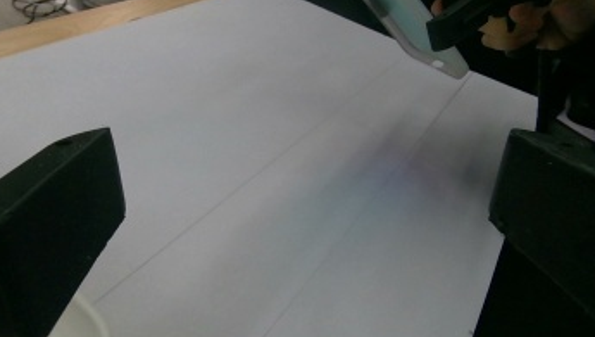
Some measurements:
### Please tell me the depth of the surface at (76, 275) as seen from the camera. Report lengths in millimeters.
71mm

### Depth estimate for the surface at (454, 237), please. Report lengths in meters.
0.32m

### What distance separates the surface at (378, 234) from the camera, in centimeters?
30cm

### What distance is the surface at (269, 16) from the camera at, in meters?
0.58m

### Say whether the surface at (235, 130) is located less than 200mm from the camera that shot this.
nope

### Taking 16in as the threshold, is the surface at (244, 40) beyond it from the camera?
yep

